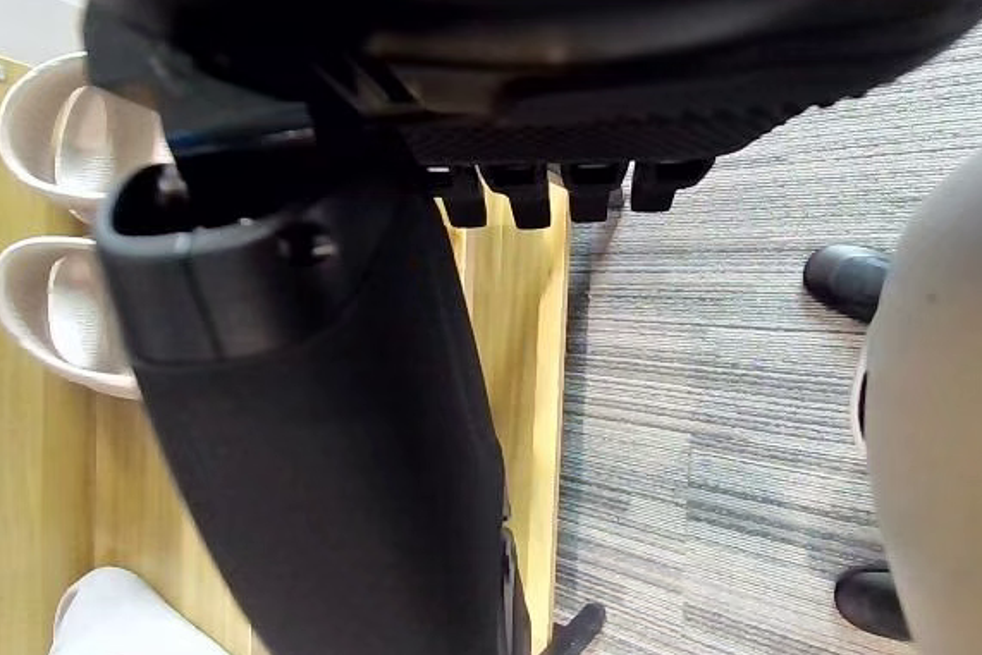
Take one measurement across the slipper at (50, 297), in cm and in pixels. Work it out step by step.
Actual size: about 7.5 cm
Edges: (32, 237), (76, 382)
Size in pixels = sqrt((76 - 32)^2 + (382 - 237)^2) = 152 px
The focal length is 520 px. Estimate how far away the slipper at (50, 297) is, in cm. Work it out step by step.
Distance from the camera = focal length * actual size / size in pixels = 520 * 7.5 / 152 = 25.7 cm
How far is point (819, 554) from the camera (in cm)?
52.5
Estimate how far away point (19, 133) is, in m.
0.254
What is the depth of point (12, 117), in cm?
25.0
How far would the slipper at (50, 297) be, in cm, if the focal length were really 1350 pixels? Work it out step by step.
Distance from the camera = focal length * actual size / size in pixels = 1350 * 7.5 / 152 = 66.6 cm
